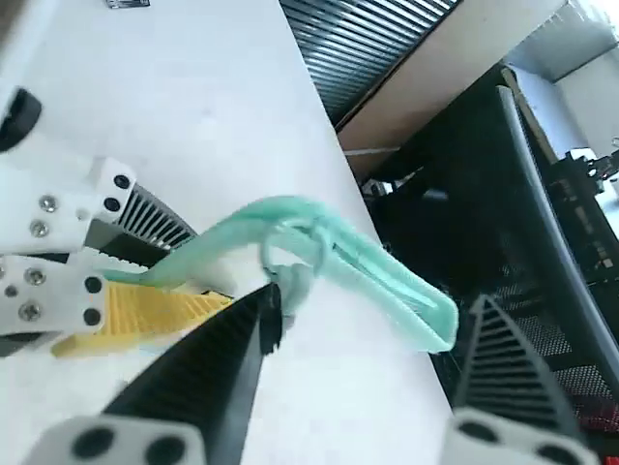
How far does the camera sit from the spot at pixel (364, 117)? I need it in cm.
Depth: 128.3 cm.

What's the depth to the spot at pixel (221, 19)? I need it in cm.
That's 53.3 cm.

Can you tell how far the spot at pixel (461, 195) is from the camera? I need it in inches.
Approximately 24.9 in.

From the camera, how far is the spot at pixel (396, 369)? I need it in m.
Roughly 0.482 m.

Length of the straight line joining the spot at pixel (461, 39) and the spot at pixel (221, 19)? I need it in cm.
About 79.3 cm.

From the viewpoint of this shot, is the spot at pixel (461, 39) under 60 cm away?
Nope.

